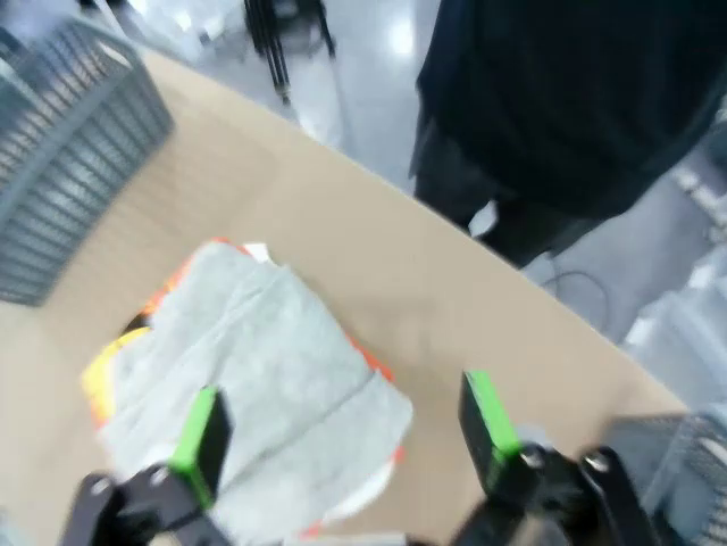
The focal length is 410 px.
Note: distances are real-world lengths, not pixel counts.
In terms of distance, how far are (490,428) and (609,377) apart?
1.029 ft

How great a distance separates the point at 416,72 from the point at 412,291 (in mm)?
1391

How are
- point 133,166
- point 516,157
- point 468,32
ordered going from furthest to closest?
1. point 516,157
2. point 133,166
3. point 468,32

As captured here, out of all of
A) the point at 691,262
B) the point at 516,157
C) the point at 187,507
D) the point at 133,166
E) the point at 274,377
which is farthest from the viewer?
the point at 691,262

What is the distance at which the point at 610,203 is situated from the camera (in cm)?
43.0

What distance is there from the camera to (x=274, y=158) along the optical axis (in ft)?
1.329

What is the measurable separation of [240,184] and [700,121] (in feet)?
1.476

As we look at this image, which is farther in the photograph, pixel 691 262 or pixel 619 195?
pixel 691 262

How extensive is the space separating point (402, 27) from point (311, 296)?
1.711 meters

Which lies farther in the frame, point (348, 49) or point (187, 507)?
point (348, 49)

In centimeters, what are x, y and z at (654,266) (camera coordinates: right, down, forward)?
(106.9, -6.2, 125.0)

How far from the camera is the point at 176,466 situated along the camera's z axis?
3.64 inches

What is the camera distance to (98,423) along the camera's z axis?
34.1cm

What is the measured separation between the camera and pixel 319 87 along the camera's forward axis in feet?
4.781

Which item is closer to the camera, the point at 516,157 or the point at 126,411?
the point at 126,411

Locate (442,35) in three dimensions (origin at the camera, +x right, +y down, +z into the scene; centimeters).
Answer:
(8.8, -27.5, 39.7)

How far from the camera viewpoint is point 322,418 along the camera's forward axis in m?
0.215

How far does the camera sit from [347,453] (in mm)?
213

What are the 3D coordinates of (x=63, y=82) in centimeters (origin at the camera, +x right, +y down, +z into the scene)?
(-40.4, -27.0, 40.0)

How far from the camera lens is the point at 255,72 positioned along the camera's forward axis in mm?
1491

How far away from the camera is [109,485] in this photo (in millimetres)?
80

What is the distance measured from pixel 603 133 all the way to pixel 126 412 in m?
0.455

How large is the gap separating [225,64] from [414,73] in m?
0.790
